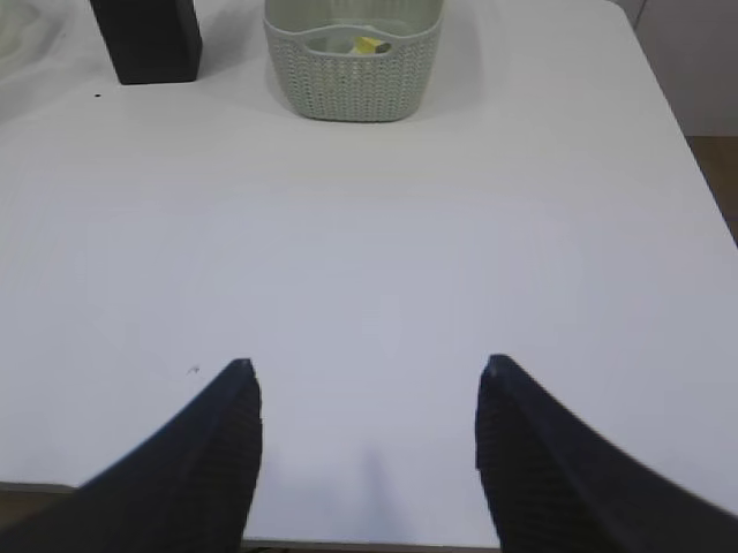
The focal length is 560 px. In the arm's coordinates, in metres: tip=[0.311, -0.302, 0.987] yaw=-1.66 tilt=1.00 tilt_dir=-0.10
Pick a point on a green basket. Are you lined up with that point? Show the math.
Green basket: at (354, 63)
Going straight down, the gripper lands at: (358, 523)
Gap right in the picture ~ 0.001 m
Gap up in the picture ~ 0.338 m
Picture right, in the arm's axes = (cos(yaw), sin(yaw)) = (cos(-1.66), sin(-1.66)) = (-0.089, -0.996)
Picture up, in the arm's axes = (-sin(yaw), cos(yaw)) = (0.996, -0.089)
Move = gap right * picture right + gap up * picture up = 0.001 * (-0.089, -0.996) + 0.338 * (0.996, -0.089) = (0.337, -0.031) m
Target = tip + move = (0.311, -0.302) + (0.337, -0.031) = (0.648, -0.333) m
Distance to move = sqrt(0.337**2 + (-0.031)**2) = 0.338 m
Lined up (within 0.02 m)? 0.338 >= 0.02, so no
